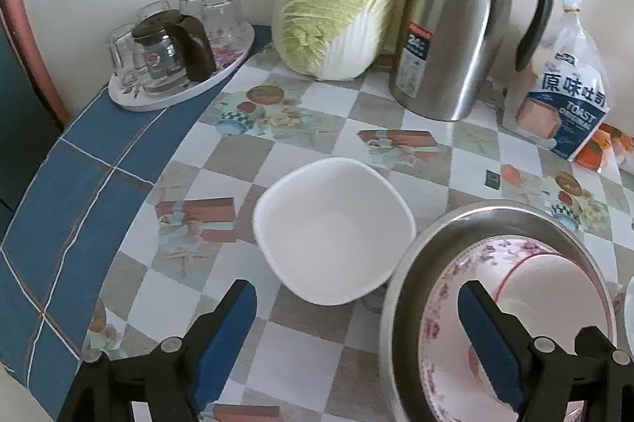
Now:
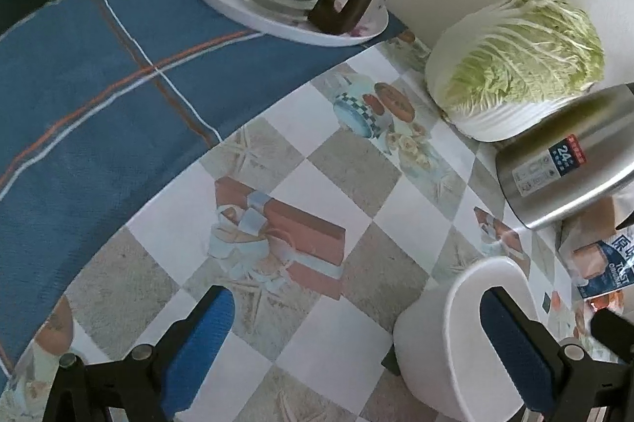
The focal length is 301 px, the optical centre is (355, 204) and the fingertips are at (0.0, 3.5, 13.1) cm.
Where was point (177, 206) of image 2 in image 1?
[139, 228]
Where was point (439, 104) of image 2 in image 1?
[304, 73]
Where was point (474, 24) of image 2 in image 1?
[276, 6]
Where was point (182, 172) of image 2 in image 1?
[138, 211]
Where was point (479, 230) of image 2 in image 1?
[366, 147]
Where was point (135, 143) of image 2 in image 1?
[114, 210]
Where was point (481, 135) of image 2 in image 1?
[345, 74]
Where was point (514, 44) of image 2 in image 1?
[299, 0]
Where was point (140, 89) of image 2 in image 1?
[109, 182]
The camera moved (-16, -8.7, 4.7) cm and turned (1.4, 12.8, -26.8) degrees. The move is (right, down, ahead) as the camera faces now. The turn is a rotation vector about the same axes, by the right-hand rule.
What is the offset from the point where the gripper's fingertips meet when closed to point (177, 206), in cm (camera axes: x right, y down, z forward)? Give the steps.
In image 1: (139, 228)
Lens distortion: too large to triangulate
Estimated depth ≈ 15.4 cm
Right of the camera ≈ -10.4 cm
Down from the camera ≈ 0.1 cm
Offset = (right, down, depth) - fingertips = (-10.4, 0.1, 15.4) - (0.0, 3.5, 13.1) = (-10.4, -3.4, 2.3) cm
Would the fingertips close on that exact spot? no
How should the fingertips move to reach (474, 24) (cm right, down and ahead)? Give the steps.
In image 1: (276, 6)
Lens distortion: too large to triangulate
Estimated depth ≈ 24.3 cm
Right of the camera ≈ 11.9 cm
Down from the camera ≈ -18.0 cm
Offset = (right, down, depth) - fingertips = (11.9, -18.0, 24.3) - (0.0, 3.5, 13.1) = (11.9, -21.5, 11.2) cm
Would the fingertips close on that exact spot? no
